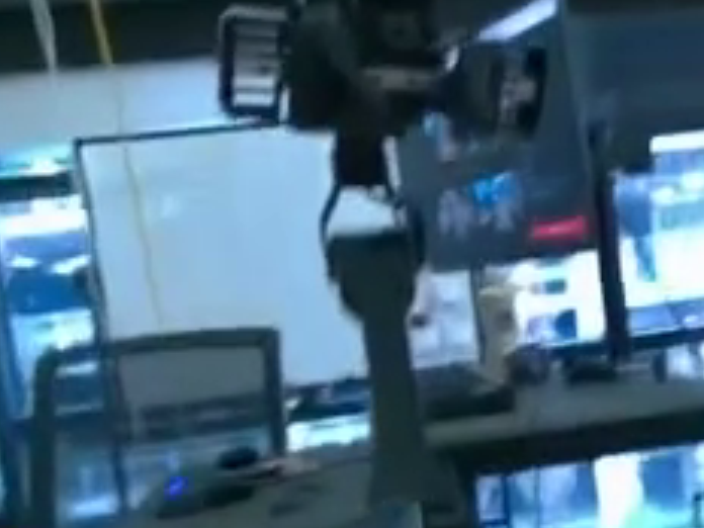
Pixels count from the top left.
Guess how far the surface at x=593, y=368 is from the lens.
It's 1480 mm away.
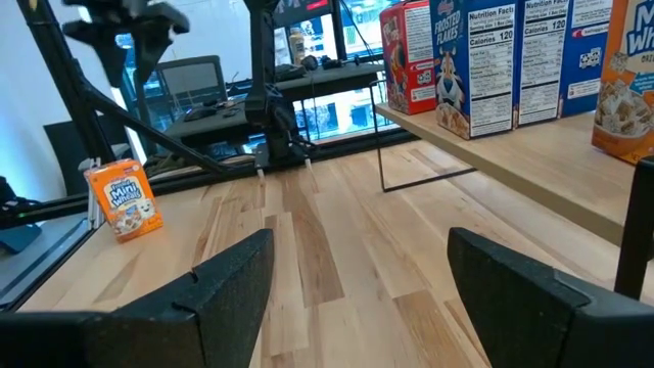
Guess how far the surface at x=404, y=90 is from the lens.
It's 401 mm away.
